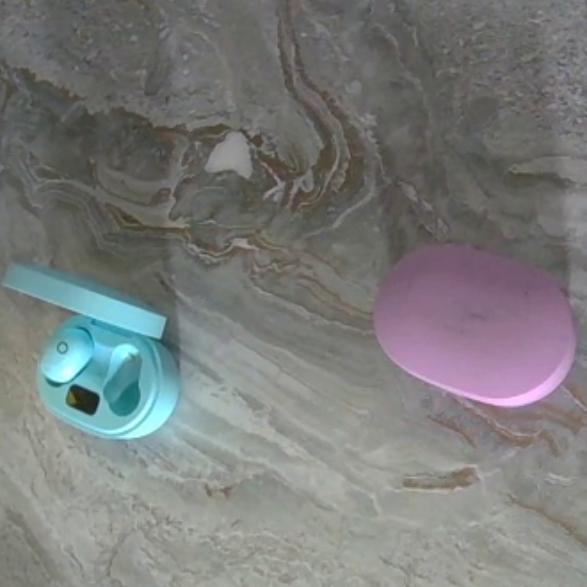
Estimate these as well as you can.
Operator: Would you advise leaving a smaller empty area for the earbud located at (66,354) than for the pink case located at (470,319) on a desk?
Robot: Yes.
Operator: From a fixed spot the same distance from both, which of the earbud located at (66,354) or the pink case located at (470,319) would need more zoom to fill the frame?
Robot: The earbud.
Operator: Moving sideways at a steady speed, the light teal oval charging case located at (121,395) would exit the picture quickest by heading which way, right or left?
Robot: Left.
